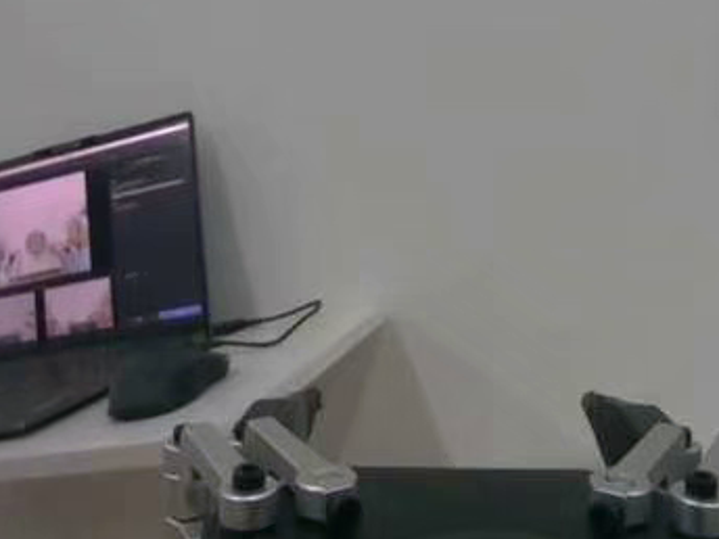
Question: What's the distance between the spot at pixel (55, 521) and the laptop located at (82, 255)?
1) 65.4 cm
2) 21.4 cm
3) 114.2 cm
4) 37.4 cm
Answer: 4

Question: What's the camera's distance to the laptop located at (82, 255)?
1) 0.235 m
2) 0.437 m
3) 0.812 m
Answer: 3

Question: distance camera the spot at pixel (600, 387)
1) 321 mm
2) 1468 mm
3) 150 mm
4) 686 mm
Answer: 4

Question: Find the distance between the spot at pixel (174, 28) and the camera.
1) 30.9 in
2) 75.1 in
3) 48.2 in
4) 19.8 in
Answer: 1

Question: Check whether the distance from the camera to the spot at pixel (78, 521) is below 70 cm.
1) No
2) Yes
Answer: 1

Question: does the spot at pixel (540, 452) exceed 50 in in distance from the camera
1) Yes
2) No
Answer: 2

